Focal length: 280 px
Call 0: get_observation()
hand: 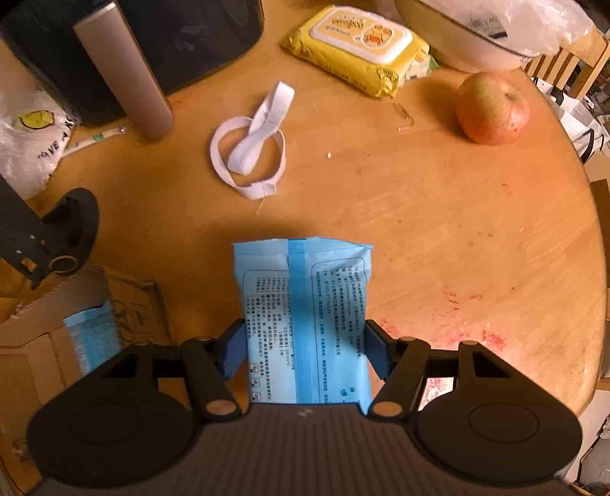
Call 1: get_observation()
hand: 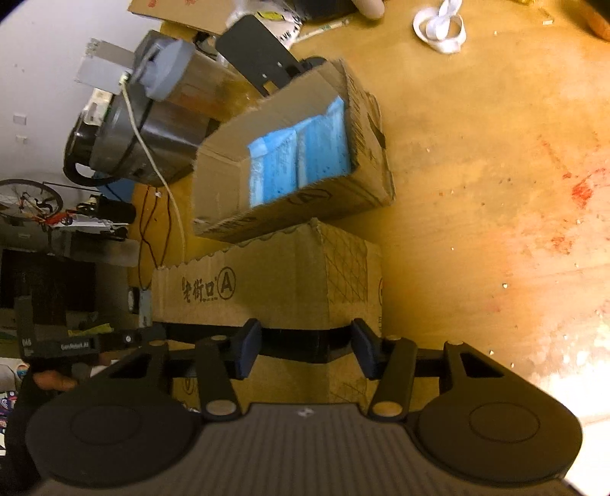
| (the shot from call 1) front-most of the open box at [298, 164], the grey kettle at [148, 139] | the open box |
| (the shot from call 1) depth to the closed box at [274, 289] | 5.7 in |
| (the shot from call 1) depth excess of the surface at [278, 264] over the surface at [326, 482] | 4.3 in |
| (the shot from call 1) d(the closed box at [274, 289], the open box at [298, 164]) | 8.1 in |
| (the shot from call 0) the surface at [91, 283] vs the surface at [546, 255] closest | the surface at [91, 283] |
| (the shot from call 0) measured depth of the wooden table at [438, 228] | 8.6 in |
